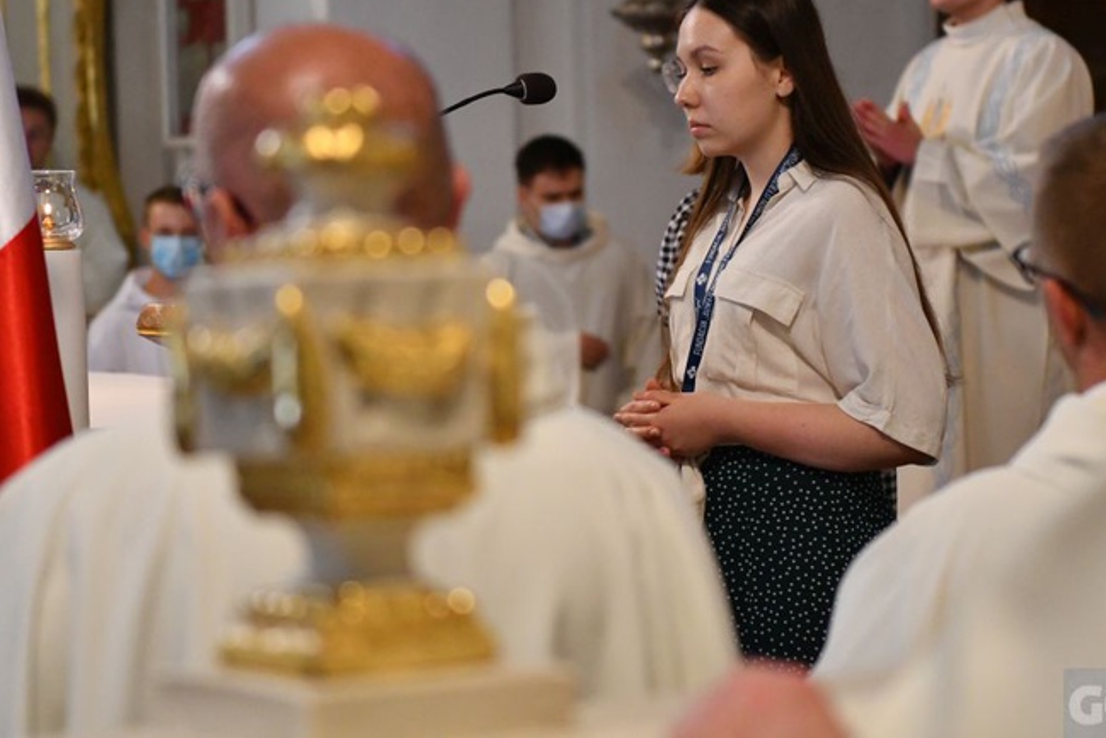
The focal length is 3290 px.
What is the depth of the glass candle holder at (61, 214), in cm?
628.0
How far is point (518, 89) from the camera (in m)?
5.427
